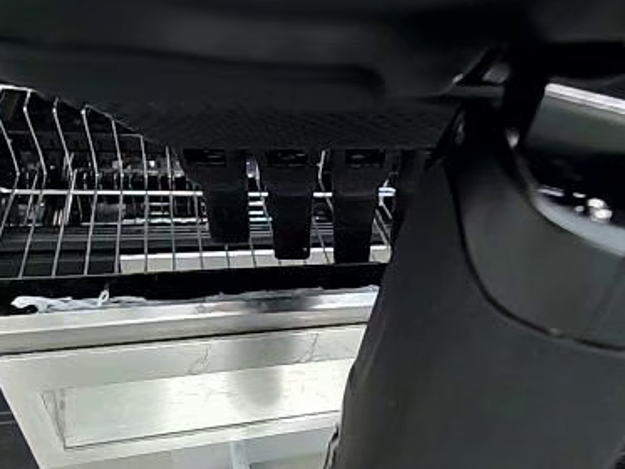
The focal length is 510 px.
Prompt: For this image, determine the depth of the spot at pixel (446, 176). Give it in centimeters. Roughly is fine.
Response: Around 7 centimeters.

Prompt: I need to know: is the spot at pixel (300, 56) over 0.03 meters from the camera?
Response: Yep.

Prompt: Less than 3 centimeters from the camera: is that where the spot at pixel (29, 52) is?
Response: Nope.

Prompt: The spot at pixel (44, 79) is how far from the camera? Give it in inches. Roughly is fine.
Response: Around 3 inches.

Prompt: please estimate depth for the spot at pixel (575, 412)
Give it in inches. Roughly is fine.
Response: Around 3 inches.

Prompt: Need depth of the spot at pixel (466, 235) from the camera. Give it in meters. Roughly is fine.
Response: Around 0.07 meters.

